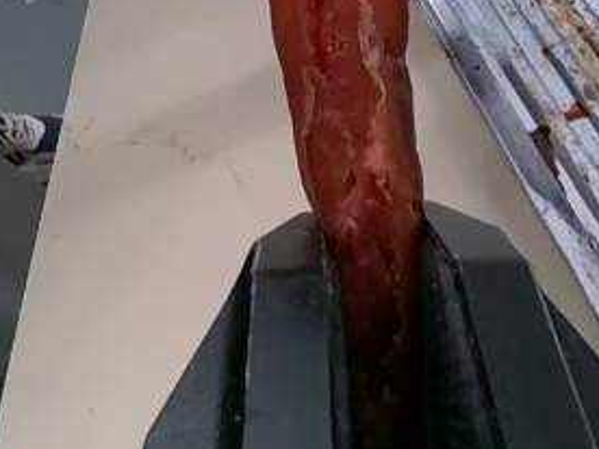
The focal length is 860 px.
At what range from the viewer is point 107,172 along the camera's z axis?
0.227 metres

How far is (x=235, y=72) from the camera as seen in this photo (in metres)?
0.240

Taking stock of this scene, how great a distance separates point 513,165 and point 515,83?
0.030m

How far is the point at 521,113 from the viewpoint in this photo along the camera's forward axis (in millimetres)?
213

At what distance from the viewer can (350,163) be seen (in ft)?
0.277

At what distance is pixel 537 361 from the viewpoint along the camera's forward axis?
6.8 cm

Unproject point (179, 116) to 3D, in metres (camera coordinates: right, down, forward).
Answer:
(-0.033, -0.030, 0.234)

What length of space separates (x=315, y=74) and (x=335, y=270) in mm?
21

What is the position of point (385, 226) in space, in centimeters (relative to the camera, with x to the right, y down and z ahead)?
(0.8, 0.0, 8.3)

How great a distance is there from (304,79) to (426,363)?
0.106 ft

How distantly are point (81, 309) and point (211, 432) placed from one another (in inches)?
5.71

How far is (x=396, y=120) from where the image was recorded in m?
0.087

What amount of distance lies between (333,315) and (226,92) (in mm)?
171

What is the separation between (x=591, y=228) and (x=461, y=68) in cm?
5.7

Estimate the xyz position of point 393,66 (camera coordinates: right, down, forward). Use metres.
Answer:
(0.010, -0.017, 0.090)

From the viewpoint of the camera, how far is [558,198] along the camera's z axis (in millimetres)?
192

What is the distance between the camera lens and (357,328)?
0.083 meters

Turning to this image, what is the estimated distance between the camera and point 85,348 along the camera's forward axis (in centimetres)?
19.8
